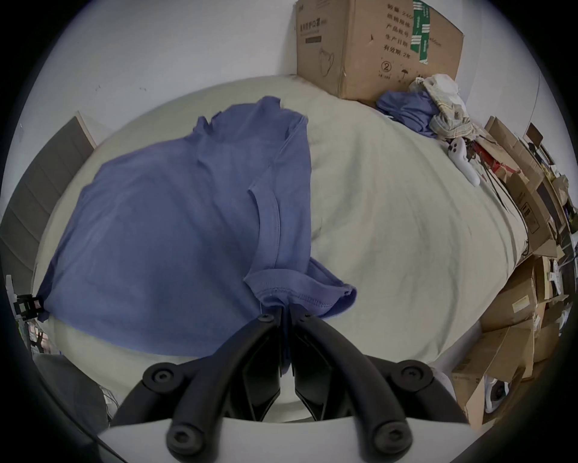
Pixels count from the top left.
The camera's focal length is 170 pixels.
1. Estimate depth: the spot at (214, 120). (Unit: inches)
10.5in
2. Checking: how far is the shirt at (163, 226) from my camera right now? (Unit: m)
0.161m
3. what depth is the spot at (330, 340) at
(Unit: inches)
2.5in
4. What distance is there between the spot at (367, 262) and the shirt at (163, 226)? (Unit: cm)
21.7cm
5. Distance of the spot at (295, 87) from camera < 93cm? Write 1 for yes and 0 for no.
1
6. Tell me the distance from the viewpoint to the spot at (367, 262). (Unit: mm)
141mm
